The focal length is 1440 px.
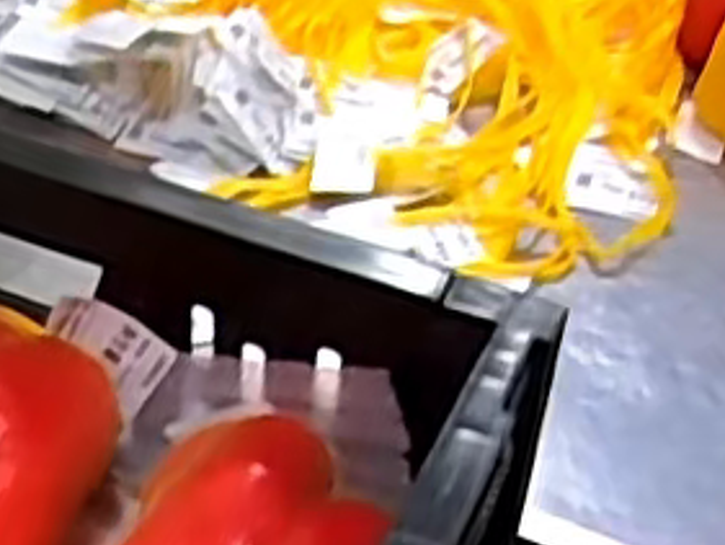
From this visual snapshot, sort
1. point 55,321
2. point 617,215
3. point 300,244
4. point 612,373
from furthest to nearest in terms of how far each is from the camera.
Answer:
point 617,215, point 612,373, point 55,321, point 300,244

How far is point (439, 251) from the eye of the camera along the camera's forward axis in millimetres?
896

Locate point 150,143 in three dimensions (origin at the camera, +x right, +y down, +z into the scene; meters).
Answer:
(-0.143, -0.087, 0.976)

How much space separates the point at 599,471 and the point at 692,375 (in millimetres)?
98

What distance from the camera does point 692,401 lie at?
32.65 inches

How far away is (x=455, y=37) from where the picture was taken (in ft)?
3.413

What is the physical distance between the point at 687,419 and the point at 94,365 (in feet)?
1.531

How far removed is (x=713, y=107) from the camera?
0.991 m

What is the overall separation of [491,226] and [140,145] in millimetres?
246

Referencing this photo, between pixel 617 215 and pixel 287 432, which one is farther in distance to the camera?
pixel 617 215

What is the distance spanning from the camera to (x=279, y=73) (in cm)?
96.4

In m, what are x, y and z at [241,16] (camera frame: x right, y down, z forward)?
(-0.081, -0.169, 0.963)

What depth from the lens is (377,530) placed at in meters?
0.397

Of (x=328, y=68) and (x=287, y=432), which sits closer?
(x=287, y=432)

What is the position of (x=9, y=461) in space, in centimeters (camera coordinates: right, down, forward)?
(-9.6, 5.1, 38.6)

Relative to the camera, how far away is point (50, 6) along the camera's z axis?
98.8cm

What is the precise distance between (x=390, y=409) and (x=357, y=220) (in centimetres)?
53.0

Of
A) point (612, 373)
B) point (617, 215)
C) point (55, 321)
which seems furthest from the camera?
point (617, 215)

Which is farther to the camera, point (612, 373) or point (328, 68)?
point (328, 68)

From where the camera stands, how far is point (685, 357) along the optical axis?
33.58 inches

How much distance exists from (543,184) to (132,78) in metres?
0.284

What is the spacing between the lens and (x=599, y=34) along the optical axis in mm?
1062

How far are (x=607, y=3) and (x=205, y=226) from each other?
2.406 ft
